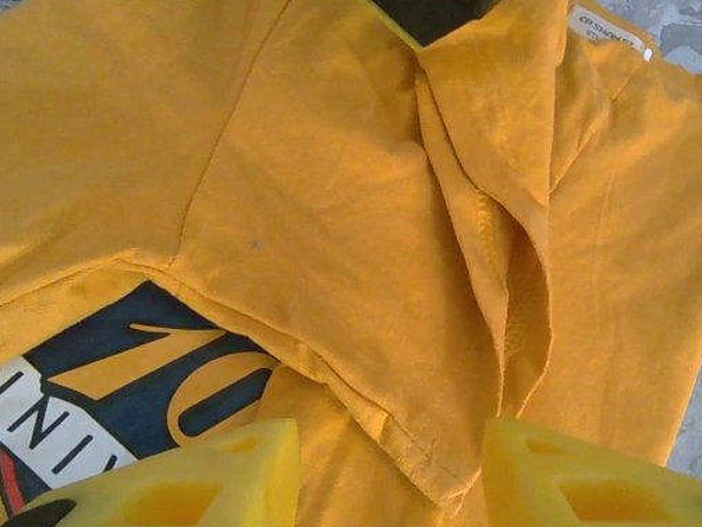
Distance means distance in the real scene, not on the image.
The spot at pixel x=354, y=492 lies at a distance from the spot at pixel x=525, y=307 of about 3.2 inches.
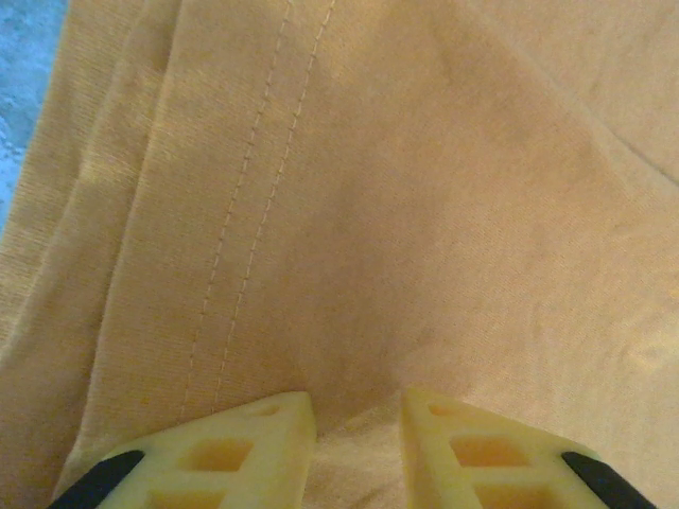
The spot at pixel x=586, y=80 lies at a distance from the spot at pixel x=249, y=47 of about 3.3 inches.
